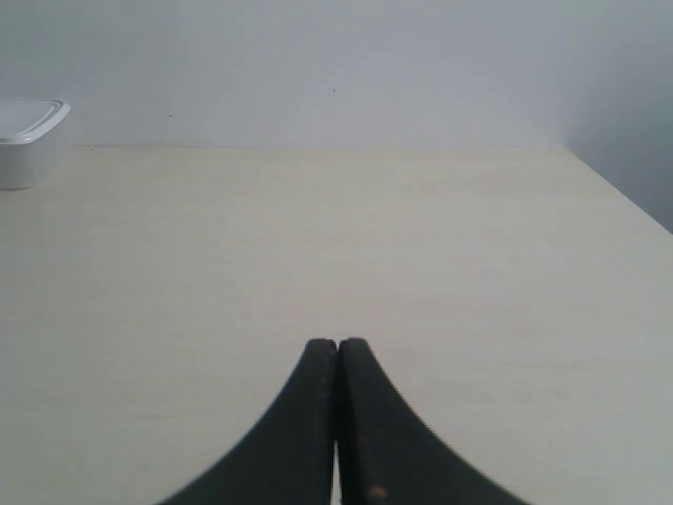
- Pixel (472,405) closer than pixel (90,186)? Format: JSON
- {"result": true}
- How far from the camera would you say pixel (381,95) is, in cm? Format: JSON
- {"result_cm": 67.5}
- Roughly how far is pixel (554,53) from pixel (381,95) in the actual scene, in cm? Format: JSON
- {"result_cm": 22.4}
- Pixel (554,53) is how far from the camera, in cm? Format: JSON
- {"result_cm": 66.4}
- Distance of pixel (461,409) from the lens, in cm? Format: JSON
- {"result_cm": 34.0}
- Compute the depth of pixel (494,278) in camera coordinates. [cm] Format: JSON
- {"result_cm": 46.5}
